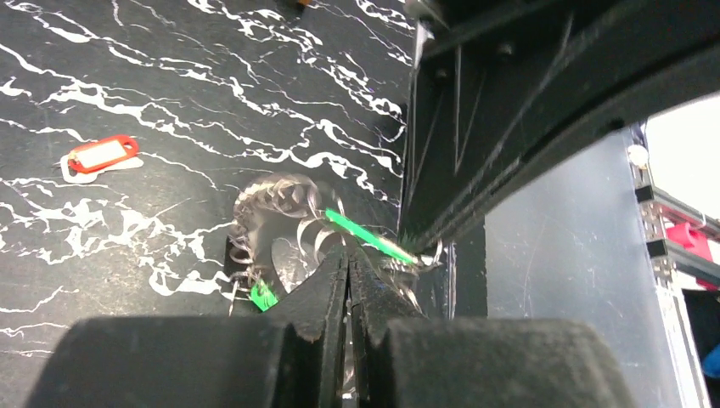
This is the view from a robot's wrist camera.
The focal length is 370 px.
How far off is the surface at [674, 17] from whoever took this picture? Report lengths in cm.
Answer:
roughly 8.7 cm
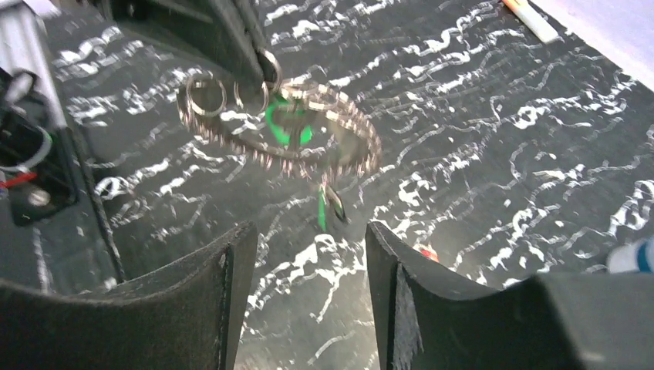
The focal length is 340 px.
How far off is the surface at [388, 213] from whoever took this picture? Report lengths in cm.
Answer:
roughly 38.3 cm
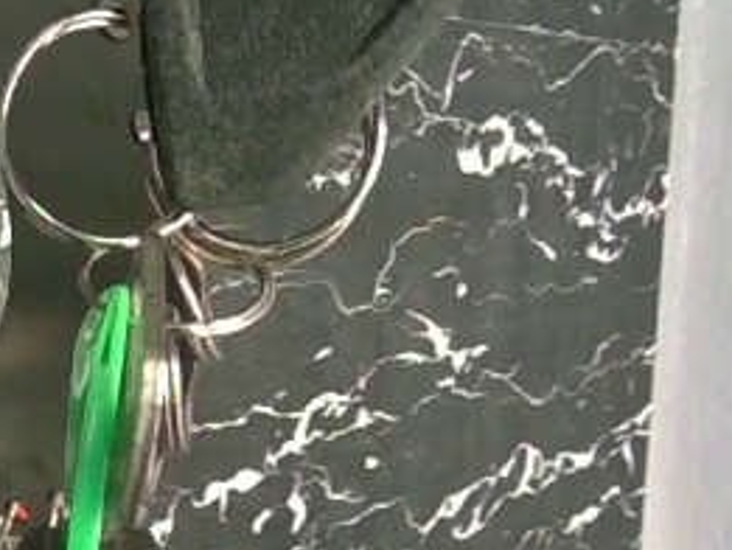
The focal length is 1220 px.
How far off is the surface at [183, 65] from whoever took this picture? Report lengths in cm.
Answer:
roughly 11.1 cm
